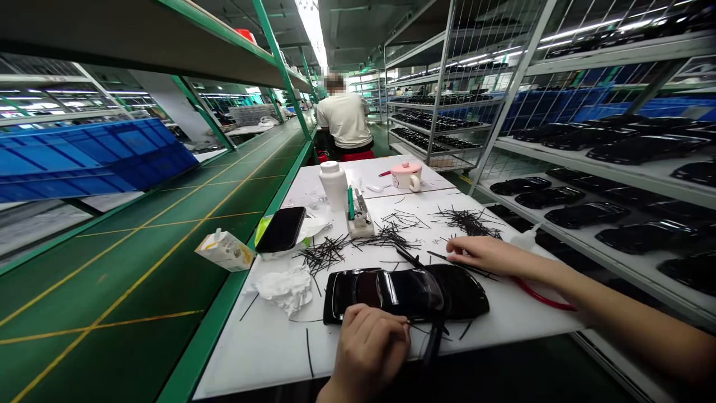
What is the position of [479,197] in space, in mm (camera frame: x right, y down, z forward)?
(842, -38, 1307)

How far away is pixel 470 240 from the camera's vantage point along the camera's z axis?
29.9 centimetres

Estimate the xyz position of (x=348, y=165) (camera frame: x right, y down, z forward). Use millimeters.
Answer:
(-84, -236, 892)

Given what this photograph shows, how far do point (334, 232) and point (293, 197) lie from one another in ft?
0.97

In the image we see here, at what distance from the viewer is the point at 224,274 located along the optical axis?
14.81 inches

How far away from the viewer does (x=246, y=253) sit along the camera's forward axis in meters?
0.39

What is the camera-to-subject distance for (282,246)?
37.0 centimetres

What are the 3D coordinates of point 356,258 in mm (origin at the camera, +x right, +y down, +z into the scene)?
(-19, 157, 368)

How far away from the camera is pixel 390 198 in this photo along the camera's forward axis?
0.57 meters

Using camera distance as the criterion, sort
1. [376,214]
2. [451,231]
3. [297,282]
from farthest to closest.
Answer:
1. [376,214]
2. [451,231]
3. [297,282]

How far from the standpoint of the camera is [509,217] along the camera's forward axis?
3.097ft

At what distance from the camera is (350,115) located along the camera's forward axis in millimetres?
1468

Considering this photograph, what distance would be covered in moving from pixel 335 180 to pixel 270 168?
2.182 ft

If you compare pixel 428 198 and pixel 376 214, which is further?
pixel 428 198

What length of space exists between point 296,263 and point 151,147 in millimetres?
1170

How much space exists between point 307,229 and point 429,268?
279mm

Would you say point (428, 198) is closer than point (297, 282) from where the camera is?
No

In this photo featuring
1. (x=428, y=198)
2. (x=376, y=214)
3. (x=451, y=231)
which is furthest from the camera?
(x=428, y=198)

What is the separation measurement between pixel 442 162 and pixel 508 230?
172.4 centimetres

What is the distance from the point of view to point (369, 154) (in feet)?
5.85

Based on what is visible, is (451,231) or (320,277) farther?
(451,231)

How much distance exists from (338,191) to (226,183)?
2.227 feet

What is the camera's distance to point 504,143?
0.70 metres
